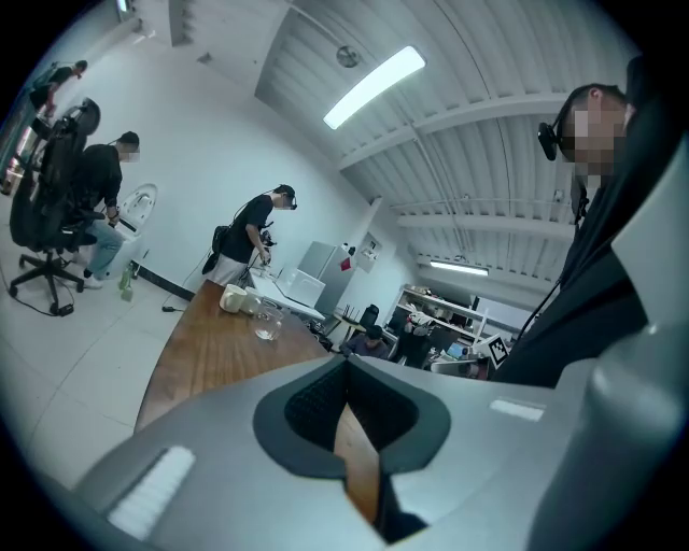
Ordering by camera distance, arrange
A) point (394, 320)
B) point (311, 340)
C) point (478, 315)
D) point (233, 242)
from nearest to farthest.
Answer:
point (311, 340), point (233, 242), point (478, 315), point (394, 320)

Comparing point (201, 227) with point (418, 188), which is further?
point (418, 188)

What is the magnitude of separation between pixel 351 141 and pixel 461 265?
9.198 ft

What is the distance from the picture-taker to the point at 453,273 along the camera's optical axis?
351.5cm

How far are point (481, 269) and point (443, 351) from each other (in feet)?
5.105

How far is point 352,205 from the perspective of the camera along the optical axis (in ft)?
8.691

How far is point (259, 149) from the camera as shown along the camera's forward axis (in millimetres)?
1642

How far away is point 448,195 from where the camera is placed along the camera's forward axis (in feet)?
6.360

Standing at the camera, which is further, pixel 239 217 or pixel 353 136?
pixel 353 136

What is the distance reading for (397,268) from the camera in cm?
353.9

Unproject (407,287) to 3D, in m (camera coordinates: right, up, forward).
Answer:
(1.547, -0.372, 3.753)

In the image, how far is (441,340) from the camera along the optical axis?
242.7 cm

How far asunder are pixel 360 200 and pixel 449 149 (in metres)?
1.649

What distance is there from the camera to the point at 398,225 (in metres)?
3.118

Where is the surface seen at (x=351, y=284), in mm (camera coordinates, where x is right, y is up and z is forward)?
(134, -205, 2729)

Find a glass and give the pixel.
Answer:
(266, 327)

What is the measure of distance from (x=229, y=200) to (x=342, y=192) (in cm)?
167.9

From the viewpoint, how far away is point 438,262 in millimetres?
3008
